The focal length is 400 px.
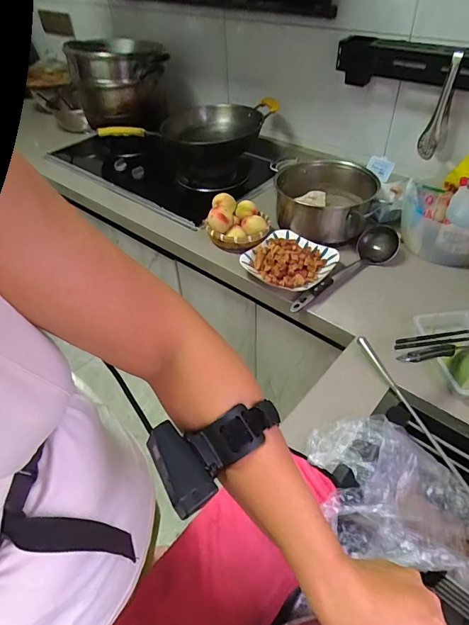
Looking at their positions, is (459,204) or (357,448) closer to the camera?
(357,448)

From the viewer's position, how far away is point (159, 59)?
1259mm

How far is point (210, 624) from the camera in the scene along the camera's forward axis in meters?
0.468

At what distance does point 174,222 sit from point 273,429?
0.868m

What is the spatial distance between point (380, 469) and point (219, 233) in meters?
0.628

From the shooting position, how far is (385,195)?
1.017 m

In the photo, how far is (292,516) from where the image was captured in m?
0.303

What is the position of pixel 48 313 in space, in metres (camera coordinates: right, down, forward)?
(-0.128, 0.001, 0.276)

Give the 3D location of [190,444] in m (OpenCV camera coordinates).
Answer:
(-0.036, 0.108, 0.327)

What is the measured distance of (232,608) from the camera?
1.573 ft

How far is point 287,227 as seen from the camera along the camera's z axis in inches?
39.86

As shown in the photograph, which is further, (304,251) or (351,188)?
(351,188)

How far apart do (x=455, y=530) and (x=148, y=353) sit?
0.549 metres

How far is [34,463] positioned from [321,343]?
694mm

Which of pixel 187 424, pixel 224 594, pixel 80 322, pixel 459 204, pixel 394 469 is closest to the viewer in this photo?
pixel 80 322

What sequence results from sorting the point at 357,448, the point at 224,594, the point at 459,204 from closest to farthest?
the point at 224,594 → the point at 357,448 → the point at 459,204

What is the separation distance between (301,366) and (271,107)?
762mm

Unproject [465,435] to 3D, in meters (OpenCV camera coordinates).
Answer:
(0.365, 0.195, 0.634)

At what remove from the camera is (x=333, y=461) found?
0.599 metres

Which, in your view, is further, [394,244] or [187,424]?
[394,244]

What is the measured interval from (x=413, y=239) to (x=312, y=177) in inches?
12.86

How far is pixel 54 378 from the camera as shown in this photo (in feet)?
1.024

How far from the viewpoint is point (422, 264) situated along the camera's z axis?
971 millimetres
